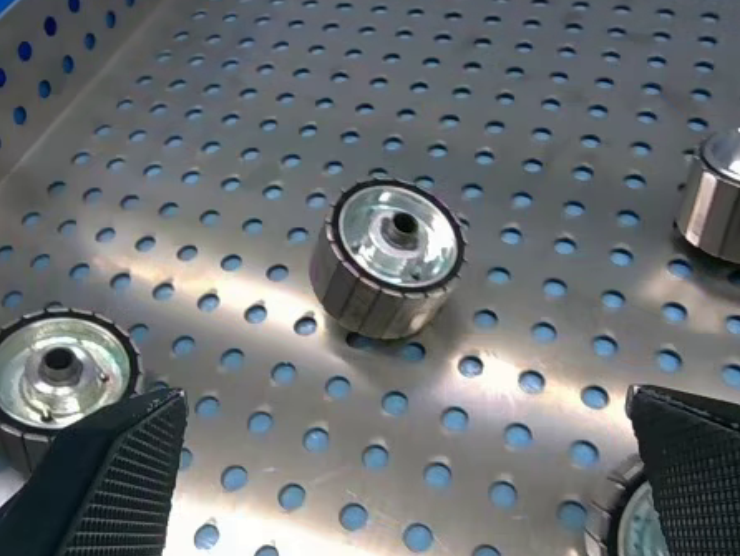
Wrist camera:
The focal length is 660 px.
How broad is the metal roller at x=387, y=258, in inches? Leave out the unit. 1.4
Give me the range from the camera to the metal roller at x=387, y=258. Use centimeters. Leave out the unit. 16.9
